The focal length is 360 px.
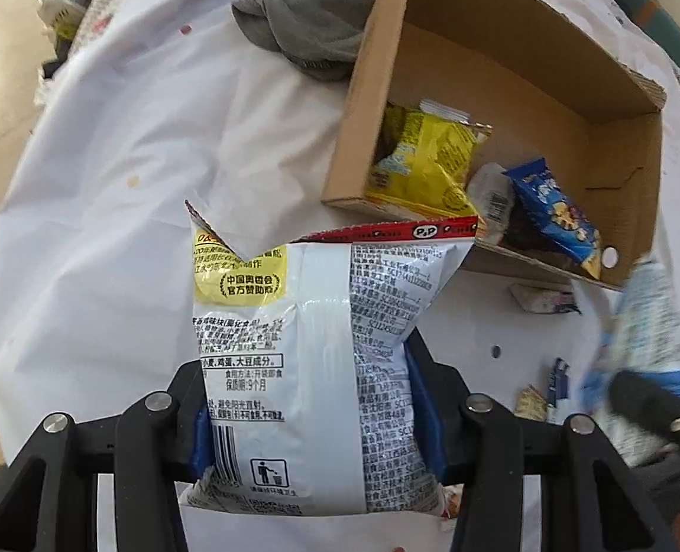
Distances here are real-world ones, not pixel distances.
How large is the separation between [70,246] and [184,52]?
0.606 ft

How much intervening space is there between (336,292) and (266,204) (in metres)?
0.174

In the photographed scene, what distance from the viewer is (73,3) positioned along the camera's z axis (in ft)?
1.120

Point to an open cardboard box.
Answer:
(647, 169)

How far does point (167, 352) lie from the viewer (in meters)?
0.199

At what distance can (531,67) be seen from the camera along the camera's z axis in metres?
0.260

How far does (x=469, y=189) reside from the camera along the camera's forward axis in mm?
284

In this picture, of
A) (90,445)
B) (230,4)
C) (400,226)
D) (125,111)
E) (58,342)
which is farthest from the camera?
(230,4)

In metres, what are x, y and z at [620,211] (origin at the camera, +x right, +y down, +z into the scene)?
(0.276, -0.054, 0.275)

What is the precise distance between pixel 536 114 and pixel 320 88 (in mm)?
210

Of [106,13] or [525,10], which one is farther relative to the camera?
[106,13]

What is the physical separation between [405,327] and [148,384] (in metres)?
0.173

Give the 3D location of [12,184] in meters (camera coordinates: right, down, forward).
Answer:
(-0.241, -0.061, 0.181)

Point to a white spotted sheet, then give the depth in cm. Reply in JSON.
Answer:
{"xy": [150, 145], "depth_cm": 22.6}

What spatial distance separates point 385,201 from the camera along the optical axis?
0.213m

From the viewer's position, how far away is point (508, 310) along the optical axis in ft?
0.932

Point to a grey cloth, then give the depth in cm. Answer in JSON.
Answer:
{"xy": [316, 21], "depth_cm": 26.2}

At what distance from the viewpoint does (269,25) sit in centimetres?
25.1

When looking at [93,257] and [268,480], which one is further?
[93,257]

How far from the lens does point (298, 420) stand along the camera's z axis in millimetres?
74
